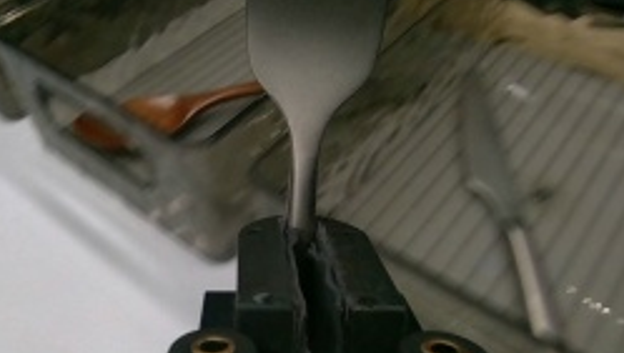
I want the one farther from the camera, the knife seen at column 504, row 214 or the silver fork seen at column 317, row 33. The knife.
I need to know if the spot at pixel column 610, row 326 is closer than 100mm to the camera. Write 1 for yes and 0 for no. 0
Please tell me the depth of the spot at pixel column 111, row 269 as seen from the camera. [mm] 248mm.
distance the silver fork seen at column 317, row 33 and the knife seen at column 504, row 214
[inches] 8.4in.
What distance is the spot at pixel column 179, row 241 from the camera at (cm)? 25.8cm.
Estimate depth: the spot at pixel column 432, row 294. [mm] 163mm.
